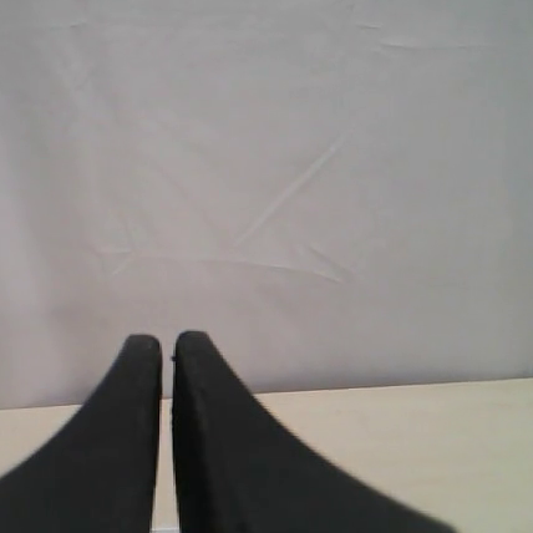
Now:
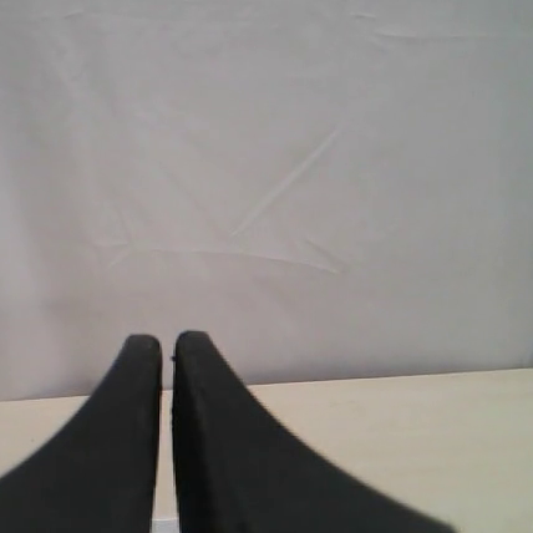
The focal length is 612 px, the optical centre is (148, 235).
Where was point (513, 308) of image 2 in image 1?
[518, 317]
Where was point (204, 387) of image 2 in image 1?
on the gripper
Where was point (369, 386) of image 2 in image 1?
[373, 395]
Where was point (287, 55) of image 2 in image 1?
[290, 64]
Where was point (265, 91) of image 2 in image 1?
[269, 100]
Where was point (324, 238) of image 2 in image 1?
[328, 247]
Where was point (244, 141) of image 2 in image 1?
[248, 149]
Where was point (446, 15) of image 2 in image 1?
[449, 25]
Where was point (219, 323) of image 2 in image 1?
[222, 330]
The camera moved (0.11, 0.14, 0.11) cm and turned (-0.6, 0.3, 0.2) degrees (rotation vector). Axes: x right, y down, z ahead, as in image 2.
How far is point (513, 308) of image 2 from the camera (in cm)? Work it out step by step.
In image 1: (518, 317)
Lens distortion: small
Without the rotation = (518, 317) rotated by (0.6, -0.3, -0.2) degrees = (513, 309)
Shift in y = 309 - 308 = 1 px, too small to triangulate
Depth by eye ≈ 72.8 cm
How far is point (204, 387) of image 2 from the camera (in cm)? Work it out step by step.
In image 1: it moves with the camera, so can't triangulate
Depth by eye ≈ 9.2 cm
